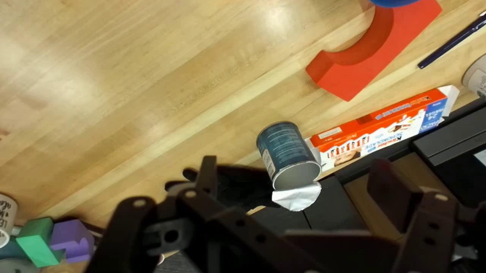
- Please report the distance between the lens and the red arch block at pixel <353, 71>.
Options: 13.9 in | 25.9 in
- 13.9 in
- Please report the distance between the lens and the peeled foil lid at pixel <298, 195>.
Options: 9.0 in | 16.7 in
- 16.7 in
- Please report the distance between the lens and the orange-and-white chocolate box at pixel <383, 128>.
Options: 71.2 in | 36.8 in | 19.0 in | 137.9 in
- 19.0 in
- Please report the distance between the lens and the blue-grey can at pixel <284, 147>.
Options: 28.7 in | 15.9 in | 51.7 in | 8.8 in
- 15.9 in
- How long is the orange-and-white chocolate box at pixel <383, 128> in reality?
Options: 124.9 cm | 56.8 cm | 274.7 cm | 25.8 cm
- 25.8 cm
